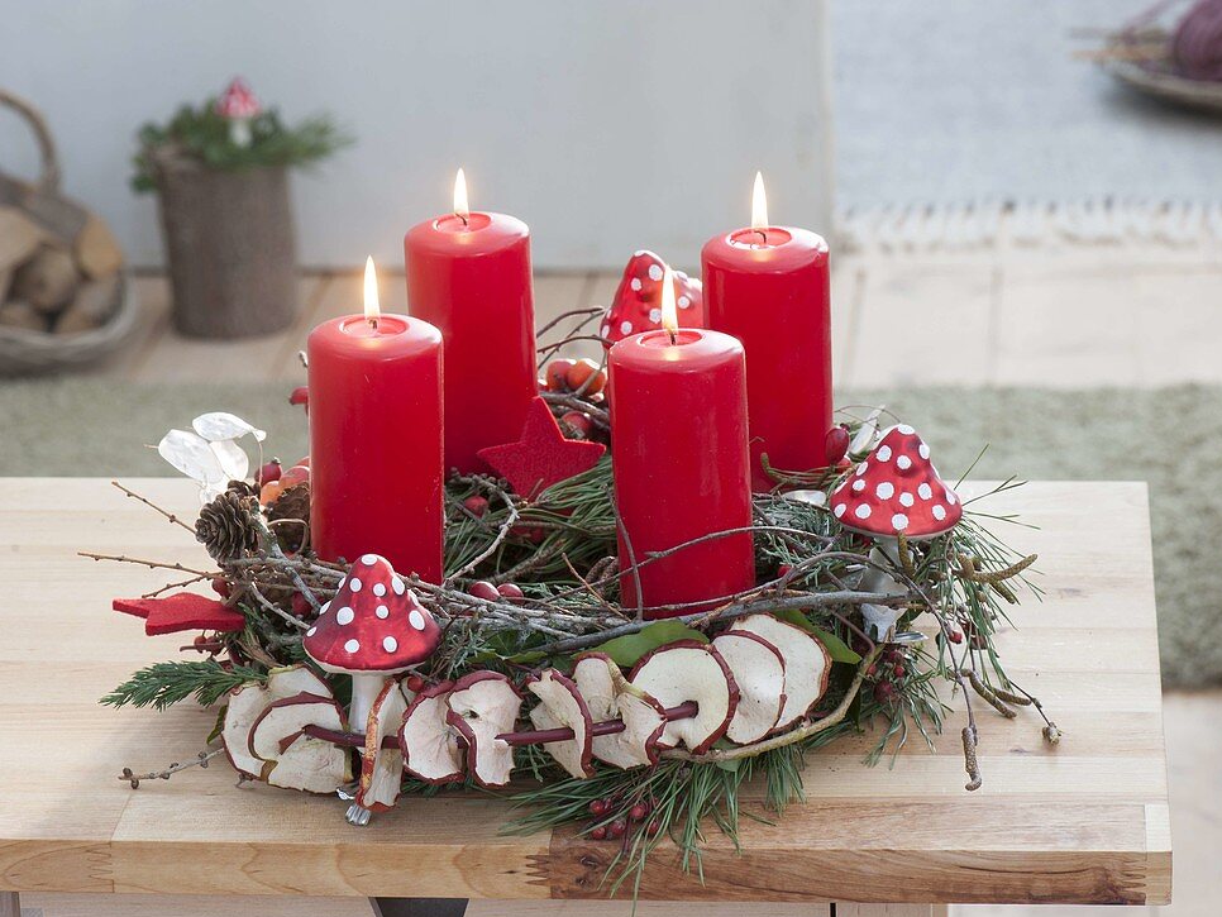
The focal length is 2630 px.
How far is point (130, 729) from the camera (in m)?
1.36
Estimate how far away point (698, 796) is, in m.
1.25
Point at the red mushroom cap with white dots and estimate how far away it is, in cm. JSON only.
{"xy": [372, 624], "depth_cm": 121.9}
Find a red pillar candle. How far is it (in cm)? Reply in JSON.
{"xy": [681, 463], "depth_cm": 127.9}
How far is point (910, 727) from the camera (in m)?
1.34
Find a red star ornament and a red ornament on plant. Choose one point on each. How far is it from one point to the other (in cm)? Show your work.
Red star ornament: at (181, 614), depth ~ 129.9 cm
Red ornament on plant: at (540, 454), depth ~ 141.5 cm
Offset in the image plane ~ 18.8 cm
Depth offset = 141.5 - 129.9 = 11.6 cm
Total distance = sqrt(offset in the image plane**2 + depth offset**2) = sqrt(18.8**2 + 11.6**2) = 22.1 cm
